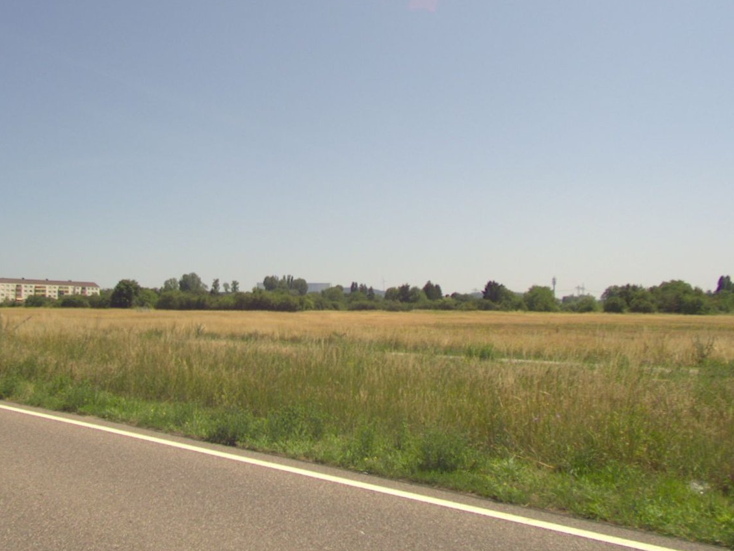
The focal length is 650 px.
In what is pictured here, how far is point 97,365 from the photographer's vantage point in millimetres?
10110

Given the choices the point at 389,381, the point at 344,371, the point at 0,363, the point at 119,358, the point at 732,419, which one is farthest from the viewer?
the point at 119,358

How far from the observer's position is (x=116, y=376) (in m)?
9.85

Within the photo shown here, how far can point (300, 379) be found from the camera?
28.9 ft

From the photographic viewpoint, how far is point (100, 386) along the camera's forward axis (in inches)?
392

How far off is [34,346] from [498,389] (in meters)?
10.1

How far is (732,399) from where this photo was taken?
7.95 meters

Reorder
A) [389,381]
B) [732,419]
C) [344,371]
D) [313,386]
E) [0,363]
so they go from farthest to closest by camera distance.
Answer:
[344,371] → [389,381] → [313,386] → [732,419] → [0,363]

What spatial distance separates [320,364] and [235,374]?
2.38 meters

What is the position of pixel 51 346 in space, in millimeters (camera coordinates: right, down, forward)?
(-6865, 1494, 13251)

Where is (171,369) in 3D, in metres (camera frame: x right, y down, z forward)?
(-2.96, 1.38, 9.50)

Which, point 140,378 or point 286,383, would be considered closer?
point 286,383

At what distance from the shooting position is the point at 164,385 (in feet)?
30.1

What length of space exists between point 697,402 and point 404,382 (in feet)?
10.2

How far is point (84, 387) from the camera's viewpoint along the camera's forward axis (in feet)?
32.1

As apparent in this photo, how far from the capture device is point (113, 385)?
989 centimetres

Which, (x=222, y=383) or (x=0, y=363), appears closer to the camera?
(x=0, y=363)

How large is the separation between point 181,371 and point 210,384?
68 centimetres

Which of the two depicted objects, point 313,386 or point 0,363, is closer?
point 0,363

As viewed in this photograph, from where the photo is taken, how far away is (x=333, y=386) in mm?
9019

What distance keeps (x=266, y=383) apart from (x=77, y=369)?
4334 millimetres

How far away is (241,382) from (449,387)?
9.45 ft

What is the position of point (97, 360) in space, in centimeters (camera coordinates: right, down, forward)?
(-475, 145, 1087)
